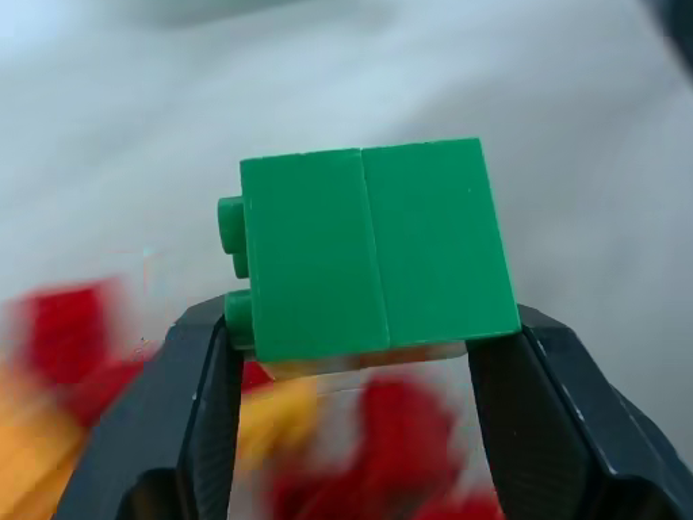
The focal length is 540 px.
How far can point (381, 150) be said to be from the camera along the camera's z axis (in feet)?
0.290

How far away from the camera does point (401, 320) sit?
79 millimetres

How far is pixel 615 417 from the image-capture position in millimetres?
66

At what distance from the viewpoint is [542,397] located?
0.236 ft

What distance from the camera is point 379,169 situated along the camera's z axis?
0.286ft

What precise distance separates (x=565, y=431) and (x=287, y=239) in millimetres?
46

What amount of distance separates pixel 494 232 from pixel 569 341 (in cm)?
2.0

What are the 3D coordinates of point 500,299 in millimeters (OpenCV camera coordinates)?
(23, 6, 82)

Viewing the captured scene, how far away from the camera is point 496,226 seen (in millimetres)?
86

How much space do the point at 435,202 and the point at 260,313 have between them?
0.107 feet

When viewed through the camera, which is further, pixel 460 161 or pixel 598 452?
pixel 460 161

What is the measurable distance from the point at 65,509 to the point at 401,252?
2.19 inches

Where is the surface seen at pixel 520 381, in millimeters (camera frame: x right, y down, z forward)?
(25, 18, 79)

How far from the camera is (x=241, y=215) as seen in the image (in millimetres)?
88

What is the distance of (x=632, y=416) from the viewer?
0.067 metres

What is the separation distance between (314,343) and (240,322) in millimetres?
14

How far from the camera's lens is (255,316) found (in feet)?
0.256

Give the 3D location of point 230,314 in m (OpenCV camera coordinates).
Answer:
(-0.019, 0.009, 0.084)

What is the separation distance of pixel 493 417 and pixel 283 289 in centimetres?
4.1
